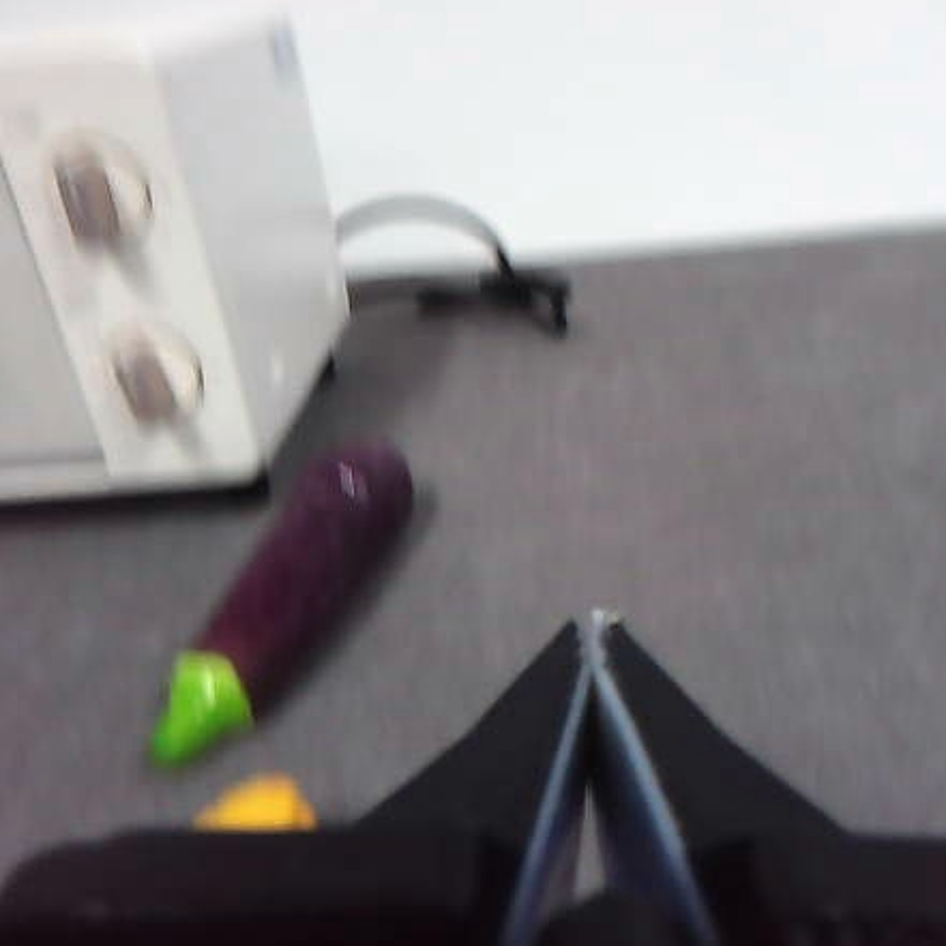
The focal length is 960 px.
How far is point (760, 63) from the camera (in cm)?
73.4
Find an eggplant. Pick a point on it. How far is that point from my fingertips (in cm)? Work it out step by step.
Where the fingertips would meet: at (599, 642), depth ≈ 13.4 cm
Eggplant: at (294, 588), depth ≈ 33.9 cm
Forward = object depth - fingertip depth = 33.9 - 13.4 = 20.5 cm
Right of the fingertips ≈ -10.7 cm
Down from the fingertips ≈ 2.1 cm
Straight-line distance = √(forward² + right² + down²) = √(20.5² + (-10.7)² + 2.1²) = 23.2 cm
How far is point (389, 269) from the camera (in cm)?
77.5
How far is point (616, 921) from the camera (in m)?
0.088
